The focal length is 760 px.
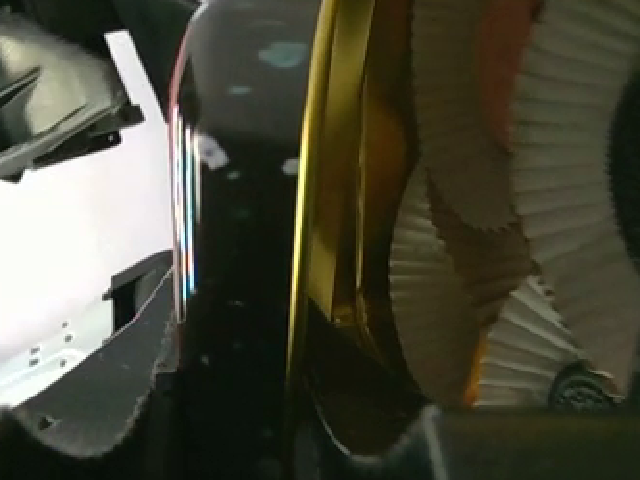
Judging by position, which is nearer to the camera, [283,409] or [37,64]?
[283,409]

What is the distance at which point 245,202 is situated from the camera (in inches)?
3.30

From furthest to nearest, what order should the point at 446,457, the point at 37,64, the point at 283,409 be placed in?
the point at 37,64, the point at 283,409, the point at 446,457

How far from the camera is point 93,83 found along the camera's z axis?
0.785ft

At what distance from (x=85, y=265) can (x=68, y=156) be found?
0.544 meters

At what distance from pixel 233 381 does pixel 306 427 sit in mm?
20

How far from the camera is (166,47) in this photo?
0.322m

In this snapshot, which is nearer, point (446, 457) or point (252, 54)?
point (446, 457)

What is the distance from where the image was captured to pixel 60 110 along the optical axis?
0.251 m

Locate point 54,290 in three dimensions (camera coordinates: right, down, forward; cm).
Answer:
(-30.2, 5.8, 83.7)

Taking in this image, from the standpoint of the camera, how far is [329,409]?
0.079 metres

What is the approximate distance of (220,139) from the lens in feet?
0.269

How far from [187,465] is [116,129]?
0.267m

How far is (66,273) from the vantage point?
2.723 ft

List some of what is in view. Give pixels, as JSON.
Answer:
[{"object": "orange cookie", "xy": [502, 50]}]

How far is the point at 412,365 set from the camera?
25.8 cm

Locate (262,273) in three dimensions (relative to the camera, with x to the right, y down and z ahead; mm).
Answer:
(-7, 4, 86)

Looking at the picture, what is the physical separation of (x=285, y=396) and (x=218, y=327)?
0.036 feet
